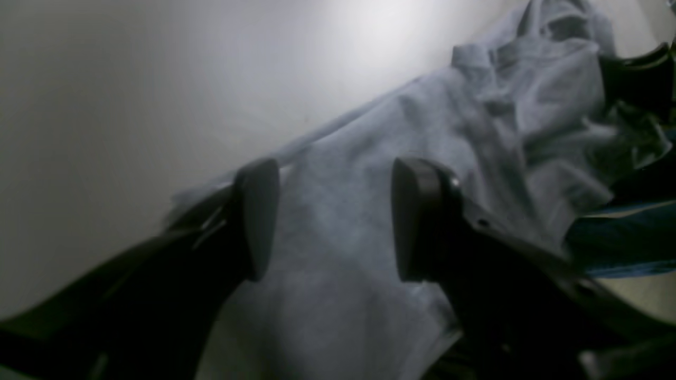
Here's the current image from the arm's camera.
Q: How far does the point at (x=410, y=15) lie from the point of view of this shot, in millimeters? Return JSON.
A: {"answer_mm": 250}
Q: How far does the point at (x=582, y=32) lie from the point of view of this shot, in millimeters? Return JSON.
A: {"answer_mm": 274}
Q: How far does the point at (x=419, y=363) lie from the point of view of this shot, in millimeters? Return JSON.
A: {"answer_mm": 188}
